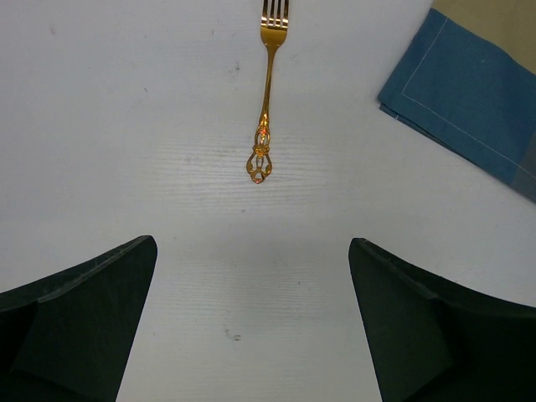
1. I need to line up with the gold fork. How far sideways in centimetres?
1.4 centimeters right
2. In the approach direction, what's the distance between the fingertips and the gold fork?
Options: 45.9 centimeters | 26.6 centimeters | 79.2 centimeters | 15.4 centimeters
26.6 centimeters
